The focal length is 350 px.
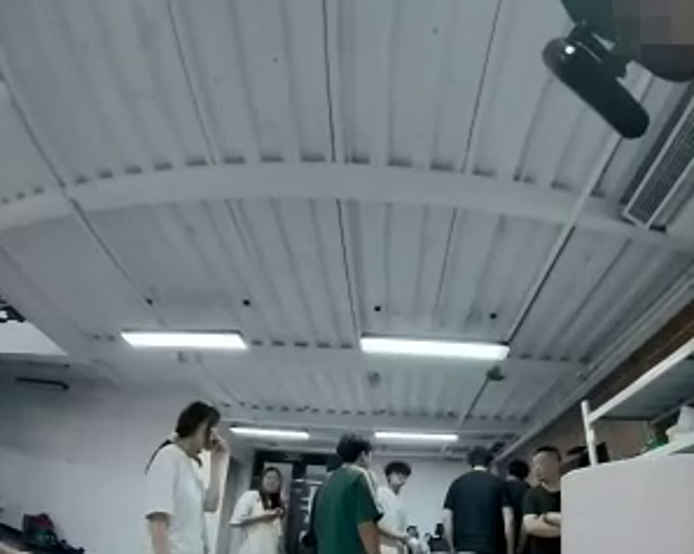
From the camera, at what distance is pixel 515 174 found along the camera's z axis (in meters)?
2.00

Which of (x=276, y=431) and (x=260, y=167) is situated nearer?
(x=260, y=167)

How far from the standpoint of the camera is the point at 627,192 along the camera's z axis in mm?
1808

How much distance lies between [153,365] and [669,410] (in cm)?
588.3

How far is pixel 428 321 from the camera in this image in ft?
10.77

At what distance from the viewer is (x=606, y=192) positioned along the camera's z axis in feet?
6.24

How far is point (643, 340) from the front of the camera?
2299mm

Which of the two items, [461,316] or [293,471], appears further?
[293,471]

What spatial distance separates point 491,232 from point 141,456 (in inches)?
211.88

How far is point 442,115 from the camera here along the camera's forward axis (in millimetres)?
1854

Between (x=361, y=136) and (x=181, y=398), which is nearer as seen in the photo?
(x=361, y=136)

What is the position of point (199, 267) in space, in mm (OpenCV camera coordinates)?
(-1241, -110, 3107)

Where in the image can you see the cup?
(653, 529)

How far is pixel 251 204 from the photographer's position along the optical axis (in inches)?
99.99

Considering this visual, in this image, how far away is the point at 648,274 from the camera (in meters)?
2.26

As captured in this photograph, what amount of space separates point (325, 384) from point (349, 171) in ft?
10.55

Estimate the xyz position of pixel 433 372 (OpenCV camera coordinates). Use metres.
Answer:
(1.009, 1.127, 4.027)

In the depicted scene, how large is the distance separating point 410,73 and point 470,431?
4734 mm
